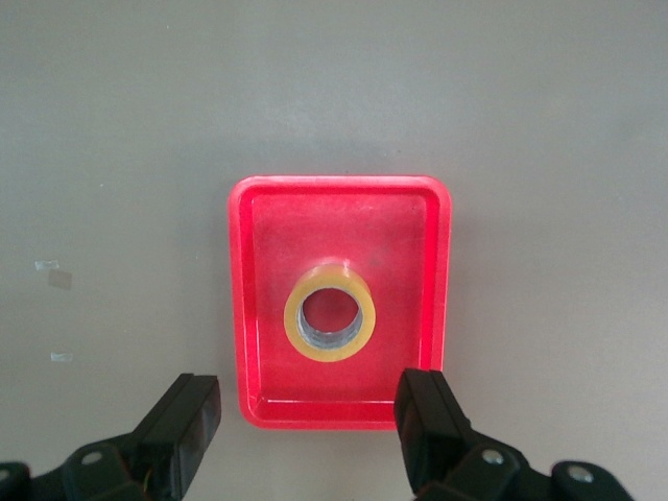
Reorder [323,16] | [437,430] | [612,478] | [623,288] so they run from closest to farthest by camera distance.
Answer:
1. [612,478]
2. [437,430]
3. [323,16]
4. [623,288]

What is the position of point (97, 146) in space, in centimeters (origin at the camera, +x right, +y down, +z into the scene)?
(-29.7, -13.1, 49.8)

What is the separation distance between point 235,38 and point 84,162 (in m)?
0.244

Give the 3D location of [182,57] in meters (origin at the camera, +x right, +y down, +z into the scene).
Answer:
(-0.183, -0.231, 0.476)

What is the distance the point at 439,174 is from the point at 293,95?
0.201m

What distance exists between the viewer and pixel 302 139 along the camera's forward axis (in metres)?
0.491

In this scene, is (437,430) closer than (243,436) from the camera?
Yes

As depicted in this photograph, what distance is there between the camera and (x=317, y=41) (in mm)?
469

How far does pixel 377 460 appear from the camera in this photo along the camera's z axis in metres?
0.578

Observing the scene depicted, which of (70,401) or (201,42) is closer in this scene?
(201,42)

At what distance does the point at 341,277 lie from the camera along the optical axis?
1.584 ft

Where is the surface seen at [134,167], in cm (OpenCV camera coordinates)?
(-25.3, -10.6, 50.2)

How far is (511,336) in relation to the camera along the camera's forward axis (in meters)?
0.536

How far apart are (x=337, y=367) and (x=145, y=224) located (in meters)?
0.315

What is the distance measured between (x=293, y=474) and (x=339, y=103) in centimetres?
51.6

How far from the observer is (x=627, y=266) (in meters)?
0.514

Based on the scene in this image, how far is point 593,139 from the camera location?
0.484m

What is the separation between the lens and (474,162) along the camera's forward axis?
492mm

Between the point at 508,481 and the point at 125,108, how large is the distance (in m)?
0.543

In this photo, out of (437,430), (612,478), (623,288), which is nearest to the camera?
(612,478)

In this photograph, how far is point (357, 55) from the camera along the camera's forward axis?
471 millimetres

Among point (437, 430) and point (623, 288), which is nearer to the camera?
point (437, 430)

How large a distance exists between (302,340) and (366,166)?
0.745ft
